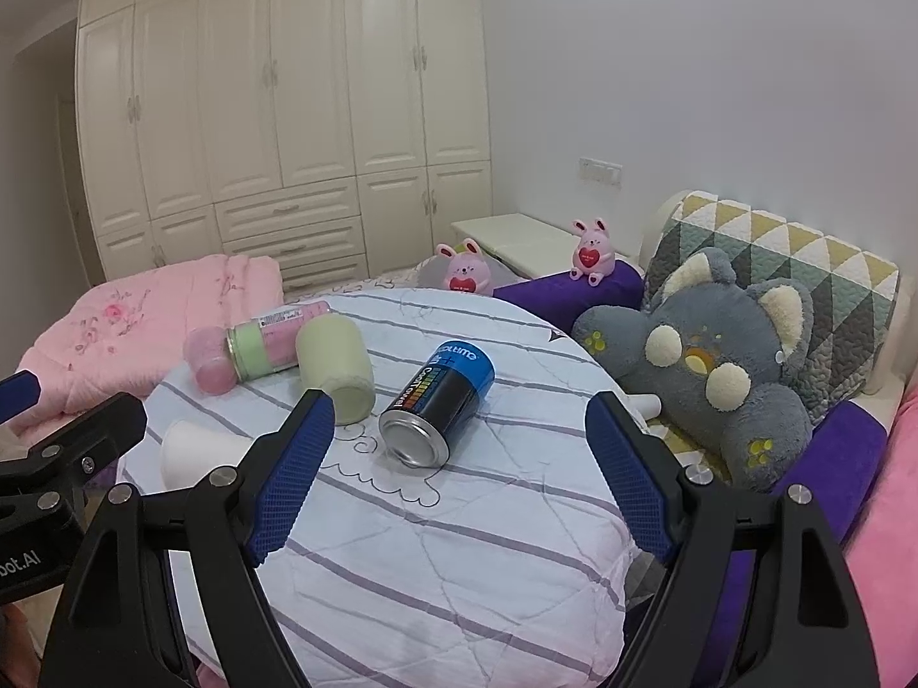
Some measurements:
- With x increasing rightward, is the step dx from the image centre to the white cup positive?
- No.
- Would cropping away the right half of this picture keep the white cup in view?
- Yes.
